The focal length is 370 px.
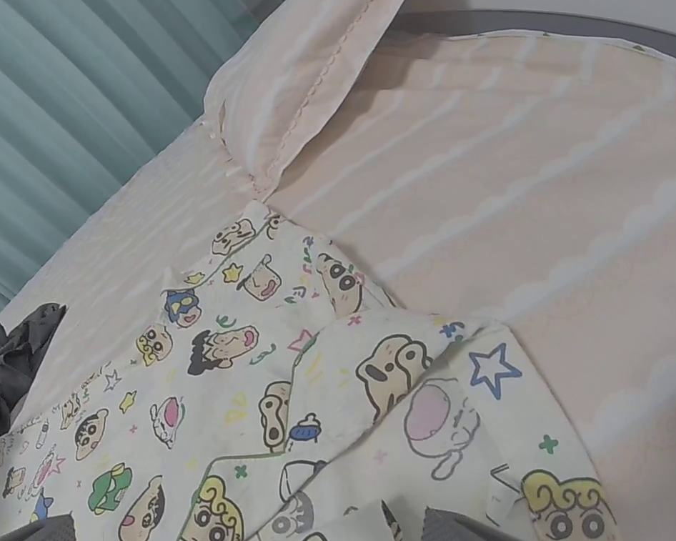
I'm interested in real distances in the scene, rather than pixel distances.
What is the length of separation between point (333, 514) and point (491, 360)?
106 mm

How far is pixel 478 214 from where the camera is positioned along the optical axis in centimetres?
25.9

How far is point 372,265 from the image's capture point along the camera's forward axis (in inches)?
10.63

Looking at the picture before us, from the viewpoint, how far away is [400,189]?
0.318m

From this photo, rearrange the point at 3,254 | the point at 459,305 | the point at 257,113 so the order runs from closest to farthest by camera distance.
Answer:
the point at 459,305
the point at 257,113
the point at 3,254

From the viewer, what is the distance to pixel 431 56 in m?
0.464

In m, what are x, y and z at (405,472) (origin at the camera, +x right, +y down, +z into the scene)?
(0.034, 0.088, 0.154)

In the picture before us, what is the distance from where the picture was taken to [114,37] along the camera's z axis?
113.9cm

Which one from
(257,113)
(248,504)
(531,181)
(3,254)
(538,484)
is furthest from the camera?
(3,254)

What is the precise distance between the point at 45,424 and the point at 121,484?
0.235 meters

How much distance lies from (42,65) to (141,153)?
0.539m

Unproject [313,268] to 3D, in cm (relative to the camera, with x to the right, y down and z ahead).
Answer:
(-1.9, -0.2, 29.3)

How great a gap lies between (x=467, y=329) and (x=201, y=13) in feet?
5.262

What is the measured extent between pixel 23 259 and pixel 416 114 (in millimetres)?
1778

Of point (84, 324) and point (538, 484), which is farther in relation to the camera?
point (84, 324)

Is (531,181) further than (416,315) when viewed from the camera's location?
Yes

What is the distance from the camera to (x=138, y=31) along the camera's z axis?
1.176 meters

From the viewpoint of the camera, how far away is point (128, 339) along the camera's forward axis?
1.205 ft

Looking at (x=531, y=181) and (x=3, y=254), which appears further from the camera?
(x=3, y=254)

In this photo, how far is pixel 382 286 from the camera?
0.830 feet

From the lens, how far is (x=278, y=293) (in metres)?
0.296

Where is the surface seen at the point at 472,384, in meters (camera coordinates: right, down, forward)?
(0.066, 0.052, 0.173)

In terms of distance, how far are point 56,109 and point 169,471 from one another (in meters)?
1.568
